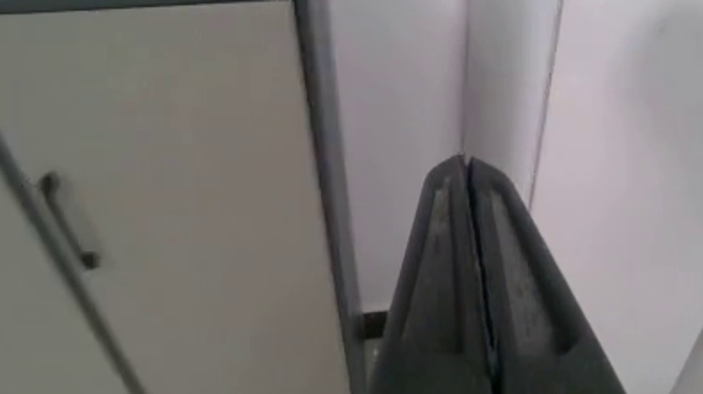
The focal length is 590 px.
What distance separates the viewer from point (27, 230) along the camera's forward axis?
48.9cm

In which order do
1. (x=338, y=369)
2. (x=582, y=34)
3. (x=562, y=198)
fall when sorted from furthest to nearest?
1. (x=338, y=369)
2. (x=562, y=198)
3. (x=582, y=34)

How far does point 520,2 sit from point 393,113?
29.5 centimetres

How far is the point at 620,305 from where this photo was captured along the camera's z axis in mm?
575

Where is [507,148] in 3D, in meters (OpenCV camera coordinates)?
(0.138, -0.043, 0.503)

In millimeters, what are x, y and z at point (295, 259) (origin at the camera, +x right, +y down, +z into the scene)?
(-47, 54, 516)

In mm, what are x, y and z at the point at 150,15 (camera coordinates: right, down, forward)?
(-124, -114, 379)

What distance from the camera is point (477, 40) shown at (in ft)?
1.935

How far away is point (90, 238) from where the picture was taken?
49.7 cm

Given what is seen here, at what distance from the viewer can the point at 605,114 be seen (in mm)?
427

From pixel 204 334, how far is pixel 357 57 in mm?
337

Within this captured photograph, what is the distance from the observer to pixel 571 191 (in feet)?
1.554

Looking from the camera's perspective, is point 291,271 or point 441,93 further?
point 441,93

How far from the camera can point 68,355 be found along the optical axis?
1.947 feet

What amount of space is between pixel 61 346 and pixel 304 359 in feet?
0.751

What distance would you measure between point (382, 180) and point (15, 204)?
0.431 metres

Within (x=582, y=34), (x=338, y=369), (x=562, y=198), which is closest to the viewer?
(x=582, y=34)

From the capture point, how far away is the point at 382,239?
0.856 meters

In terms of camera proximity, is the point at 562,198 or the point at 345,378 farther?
the point at 345,378

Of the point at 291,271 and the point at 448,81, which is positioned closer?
the point at 291,271

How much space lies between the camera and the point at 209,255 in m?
0.512

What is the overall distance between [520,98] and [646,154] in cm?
11.5

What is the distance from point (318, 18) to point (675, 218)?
0.356m
